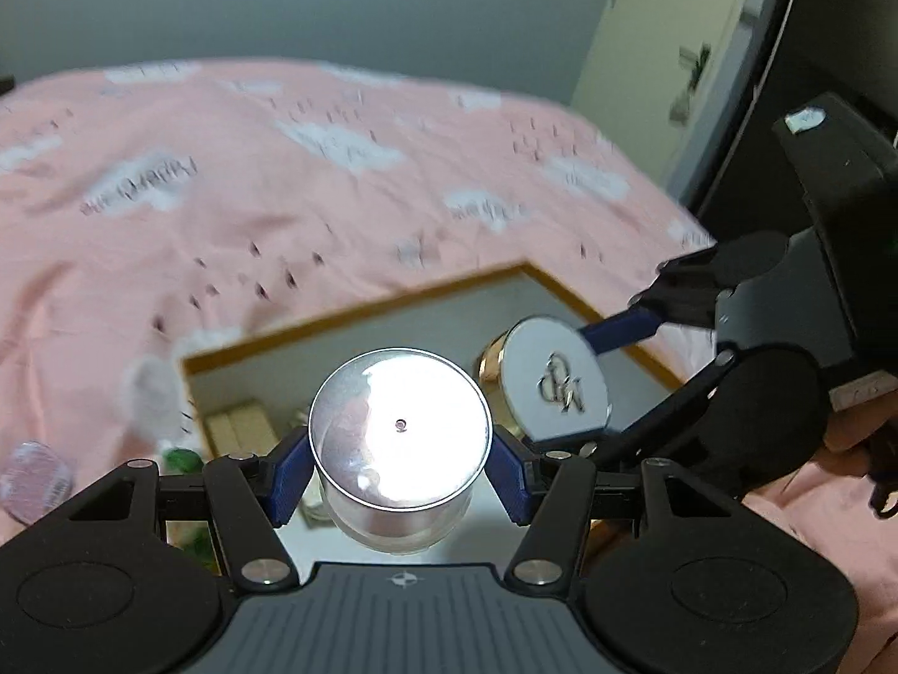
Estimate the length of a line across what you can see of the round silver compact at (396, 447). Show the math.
Real span ≈ 5.1 cm
Opposite edges: (310, 412), (473, 480)
Span in the image = sqrt((473 - 310)^2 + (480 - 412)^2) = 177 px
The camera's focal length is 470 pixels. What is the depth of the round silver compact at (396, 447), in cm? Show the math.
Distance = focal length * real span / span in the image = 470 * 5.1 / 177 = 13.5 cm
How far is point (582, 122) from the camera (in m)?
1.108
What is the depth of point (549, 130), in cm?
104.3
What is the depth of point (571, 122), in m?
1.088
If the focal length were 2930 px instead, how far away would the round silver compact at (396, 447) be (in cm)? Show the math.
Distance = focal length * real span / span in the image = 2930 * 5.1 / 177 = 84.4 cm
